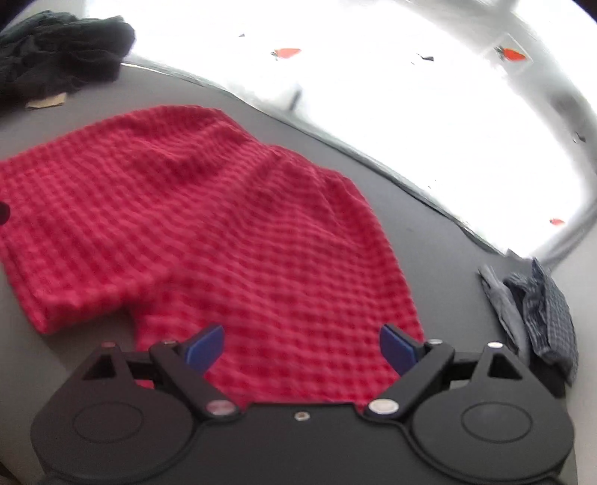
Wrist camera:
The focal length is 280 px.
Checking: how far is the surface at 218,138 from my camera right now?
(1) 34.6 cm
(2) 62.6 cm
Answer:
1
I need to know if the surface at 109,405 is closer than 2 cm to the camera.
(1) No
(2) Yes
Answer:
1
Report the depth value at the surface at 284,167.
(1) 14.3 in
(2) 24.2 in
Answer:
1
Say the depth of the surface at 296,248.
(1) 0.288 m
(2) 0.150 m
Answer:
1
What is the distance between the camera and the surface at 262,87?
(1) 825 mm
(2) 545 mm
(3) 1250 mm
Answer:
2
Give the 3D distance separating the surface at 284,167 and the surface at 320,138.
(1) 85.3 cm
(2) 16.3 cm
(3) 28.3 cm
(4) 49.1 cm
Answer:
3
